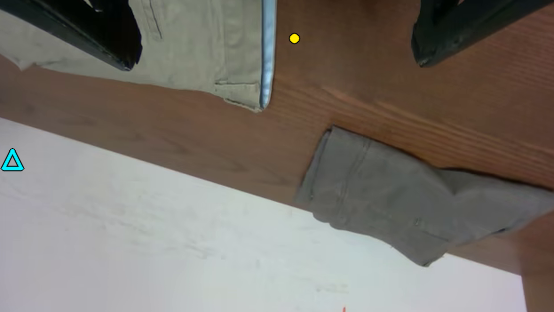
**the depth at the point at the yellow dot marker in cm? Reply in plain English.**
The point at the yellow dot marker sits about 27.9 centimetres away.

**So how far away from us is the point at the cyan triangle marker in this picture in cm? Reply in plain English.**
Estimated at 59.4 centimetres.

